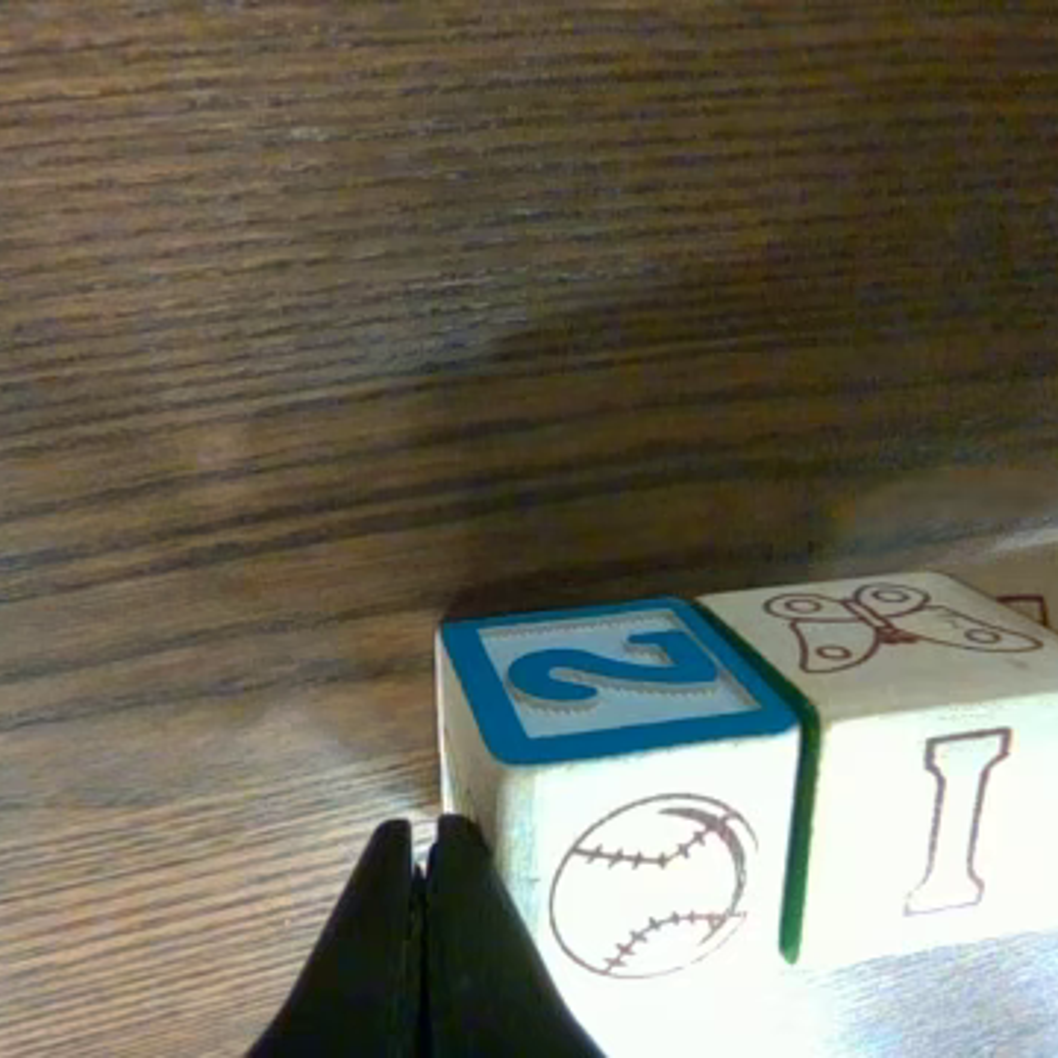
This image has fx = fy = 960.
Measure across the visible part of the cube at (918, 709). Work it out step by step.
Actual span ≈ 3.9 cm
Edges: (895, 578), (959, 940)
Span in pixels = sqrt((959 - 895)^2 + (940 - 578)^2) = 368 px
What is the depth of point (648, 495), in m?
0.112
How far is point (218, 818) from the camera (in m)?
0.111
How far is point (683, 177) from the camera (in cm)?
9.9
